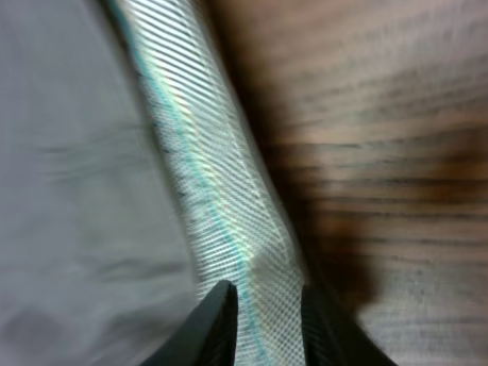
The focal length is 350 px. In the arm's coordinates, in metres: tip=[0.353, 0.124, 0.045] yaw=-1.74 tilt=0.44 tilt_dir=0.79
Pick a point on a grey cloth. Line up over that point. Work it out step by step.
Grey cloth: pixel (64, 271)
Going straight down, the gripper lands at: (312, 238)
Offset right in the image ≈ -0.150 m
Offset up in the image ≈ -0.044 m
Image right, in the arm's axes = (cos(yaw), sin(yaw)) = (cos(-1.74), sin(-1.74)) = (-0.168, -0.986)
Image up, in the arm's axes = (-sin(yaw), cos(yaw)) = (0.986, -0.168)
Move = offset right * image right + offset up * image up = -0.150 * (-0.168, -0.986) + (-0.044) * (0.986, -0.168) = (-0.018, 0.155) m
Target = tip + move = (0.353, 0.124) + (-0.018, 0.155) = (0.335, 0.279) m
Distance to move = sqrt((-0.018)^2 + 0.155^2) = 0.156 m
Lined up before moving (within 0.02 m)? 0.156 >= 0.02, so no
